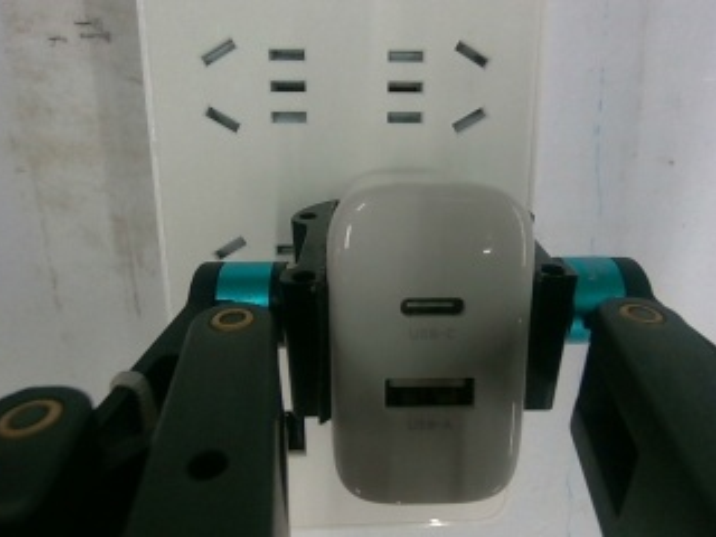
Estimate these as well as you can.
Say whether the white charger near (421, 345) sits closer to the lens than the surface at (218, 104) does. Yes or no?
Yes.
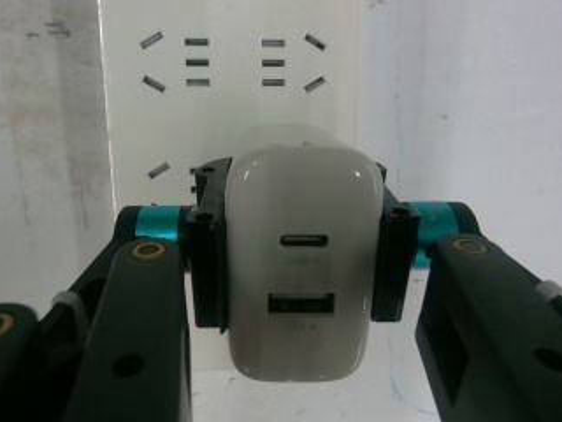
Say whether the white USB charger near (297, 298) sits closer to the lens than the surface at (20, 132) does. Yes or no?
Yes.
